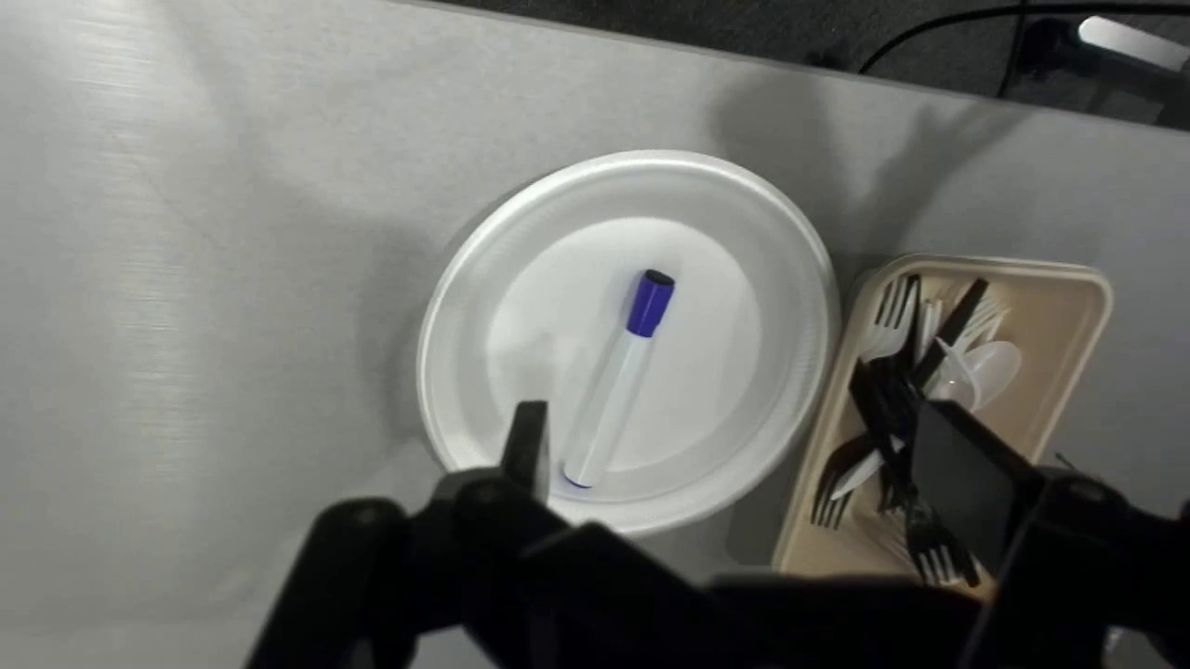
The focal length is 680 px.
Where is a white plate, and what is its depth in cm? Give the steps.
Location: (721, 343)
Endpoints: (449, 260), (812, 406)
Apparent span = √((812 − 449)² + (406 − 260)²) = 391 px
True span ≈ 21.4 cm
Distance from the camera = focal length × true span ÷ apparent span = 680 × 21.4 ÷ 391 = 37.2 cm
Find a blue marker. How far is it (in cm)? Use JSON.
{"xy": [614, 381], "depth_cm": 38.1}
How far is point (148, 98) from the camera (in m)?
0.28
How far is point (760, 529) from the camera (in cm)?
45.6
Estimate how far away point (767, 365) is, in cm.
38.5
